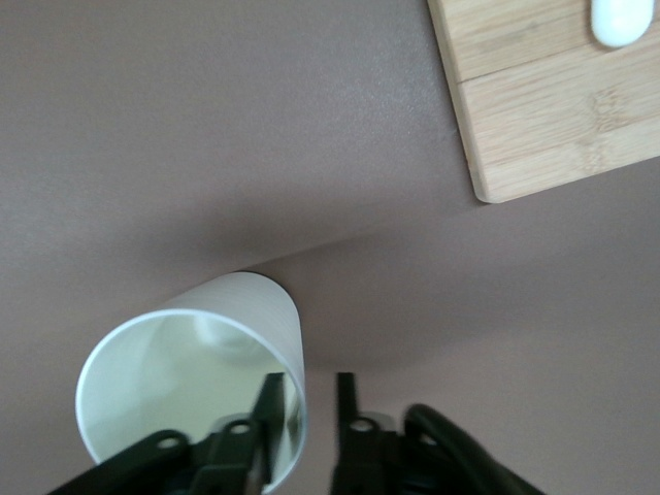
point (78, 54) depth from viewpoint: 18.1 cm
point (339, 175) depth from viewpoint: 19.2 cm
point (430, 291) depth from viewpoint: 20.4 cm
